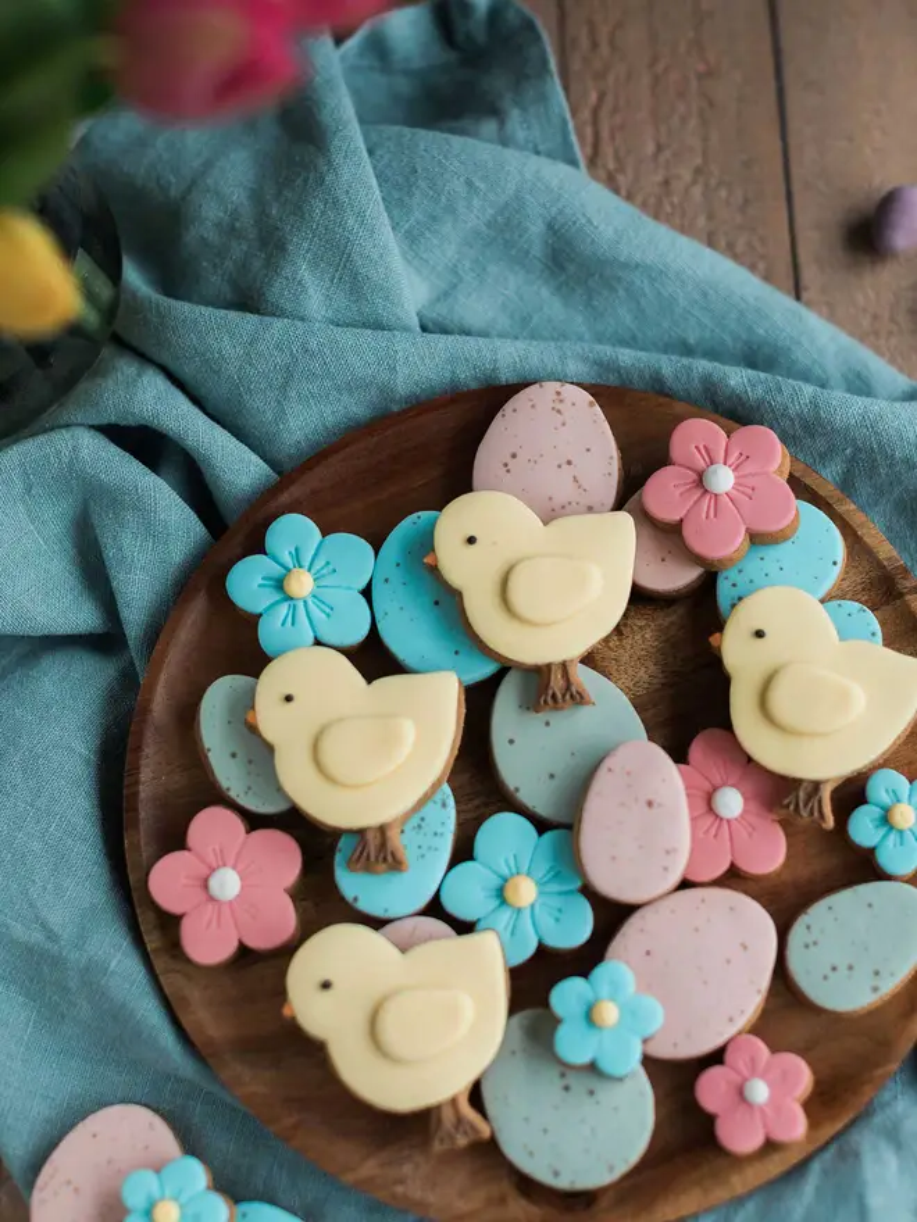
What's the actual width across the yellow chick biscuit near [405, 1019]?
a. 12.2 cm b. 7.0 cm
b
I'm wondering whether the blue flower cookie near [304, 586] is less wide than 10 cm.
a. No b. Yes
b
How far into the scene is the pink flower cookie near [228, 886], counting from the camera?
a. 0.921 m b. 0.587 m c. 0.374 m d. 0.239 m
b
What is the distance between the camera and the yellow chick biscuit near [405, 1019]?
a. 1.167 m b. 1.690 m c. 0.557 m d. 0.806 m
c
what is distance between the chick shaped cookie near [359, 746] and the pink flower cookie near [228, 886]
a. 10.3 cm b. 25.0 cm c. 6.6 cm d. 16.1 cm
c
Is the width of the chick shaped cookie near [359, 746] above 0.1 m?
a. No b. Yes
a
